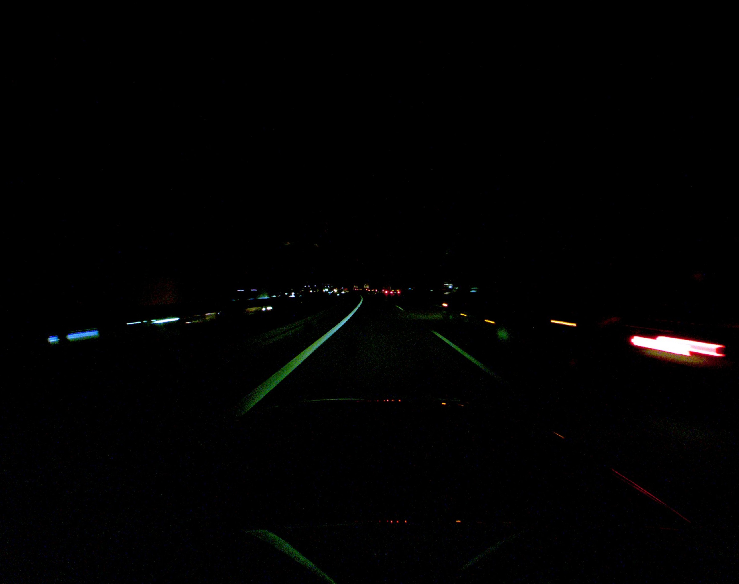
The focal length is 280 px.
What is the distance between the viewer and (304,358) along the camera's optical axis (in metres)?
6.45

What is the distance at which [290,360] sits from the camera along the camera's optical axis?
618 centimetres

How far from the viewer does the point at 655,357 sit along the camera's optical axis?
290 cm

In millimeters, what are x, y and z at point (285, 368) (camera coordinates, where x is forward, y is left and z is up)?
(5619, 1817, -1572)

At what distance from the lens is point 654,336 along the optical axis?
2912 millimetres

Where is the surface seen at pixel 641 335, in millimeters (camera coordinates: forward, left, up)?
(3037, -2932, -492)

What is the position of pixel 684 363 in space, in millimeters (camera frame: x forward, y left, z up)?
(2924, -3278, -766)

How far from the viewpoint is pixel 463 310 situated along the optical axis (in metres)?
9.25

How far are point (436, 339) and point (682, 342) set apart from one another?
6.12m

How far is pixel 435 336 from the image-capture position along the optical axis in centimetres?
908

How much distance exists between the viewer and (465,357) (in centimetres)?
619

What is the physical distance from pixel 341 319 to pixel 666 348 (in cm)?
1320

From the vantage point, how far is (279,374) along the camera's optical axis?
5.19 m

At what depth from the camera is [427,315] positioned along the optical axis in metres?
16.5
